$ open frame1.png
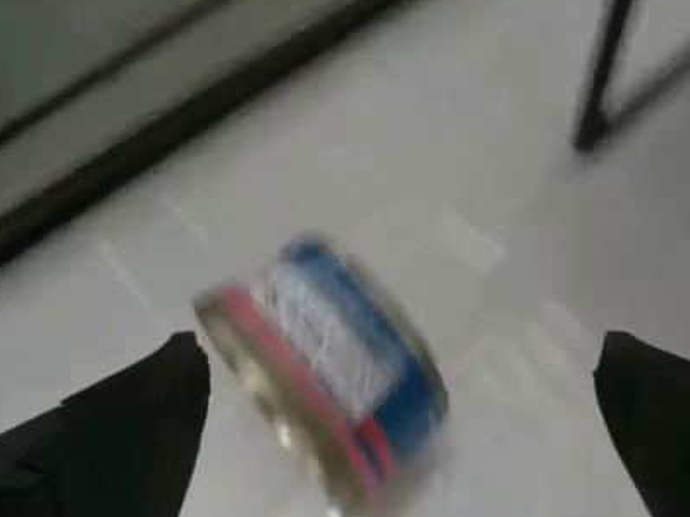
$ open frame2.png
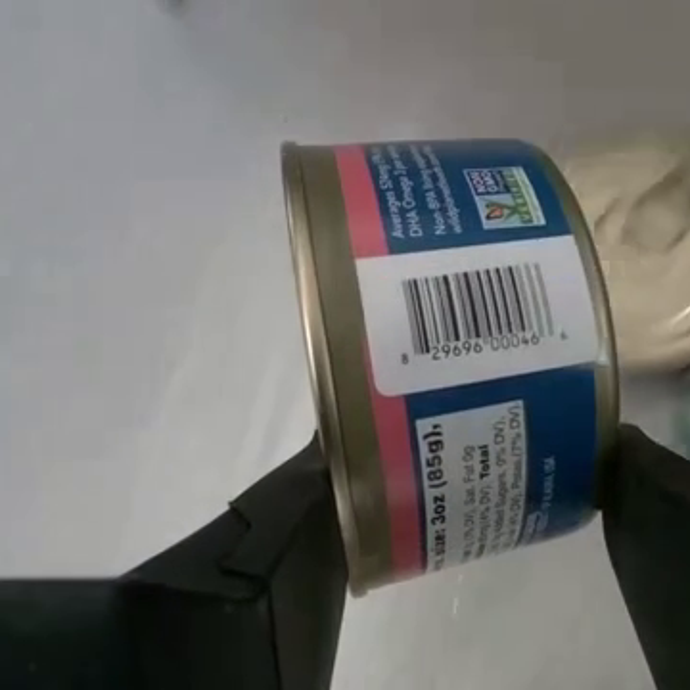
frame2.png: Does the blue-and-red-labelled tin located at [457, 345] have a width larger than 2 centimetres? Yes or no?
yes
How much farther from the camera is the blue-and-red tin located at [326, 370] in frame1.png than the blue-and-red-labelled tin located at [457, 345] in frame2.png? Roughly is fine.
6 centimetres
